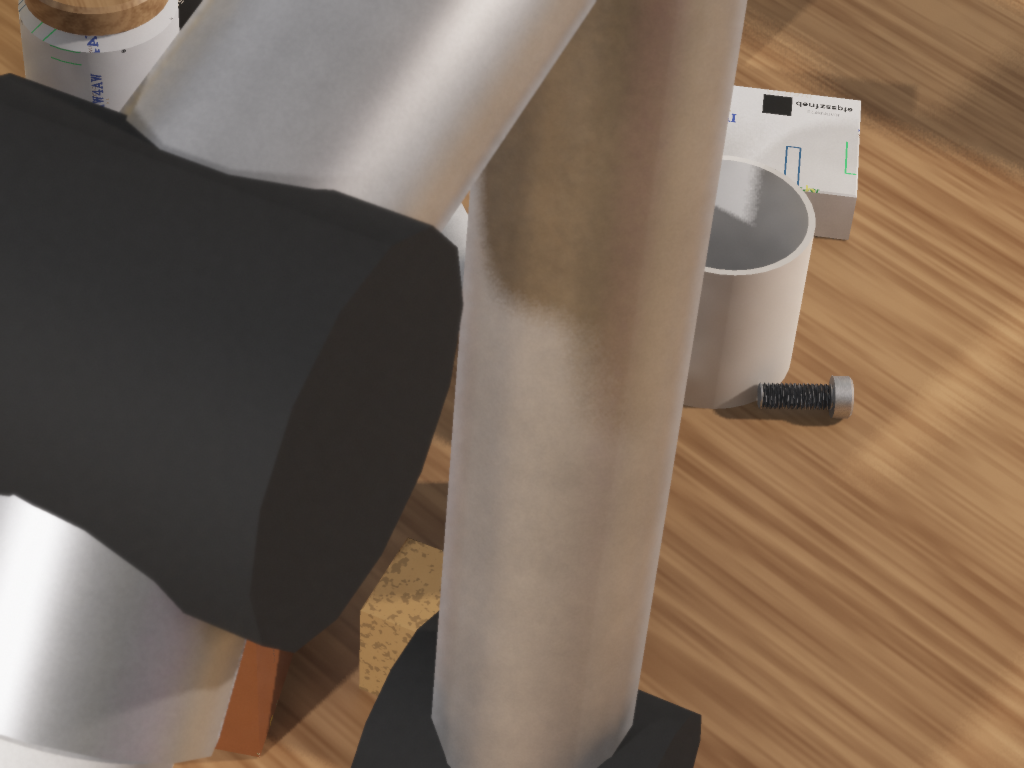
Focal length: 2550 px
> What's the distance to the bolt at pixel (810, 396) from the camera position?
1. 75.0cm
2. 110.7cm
2. 110.7cm
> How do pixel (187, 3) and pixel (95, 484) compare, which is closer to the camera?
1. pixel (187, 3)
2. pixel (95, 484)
2. pixel (95, 484)
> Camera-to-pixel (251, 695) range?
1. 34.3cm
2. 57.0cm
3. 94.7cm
3. 94.7cm
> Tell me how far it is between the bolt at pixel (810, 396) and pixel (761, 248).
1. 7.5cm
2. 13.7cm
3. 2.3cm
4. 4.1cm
1. 7.5cm
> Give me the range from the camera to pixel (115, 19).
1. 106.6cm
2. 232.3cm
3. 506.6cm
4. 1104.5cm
1. 106.6cm
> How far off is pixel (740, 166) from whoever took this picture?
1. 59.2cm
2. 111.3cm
2. 111.3cm
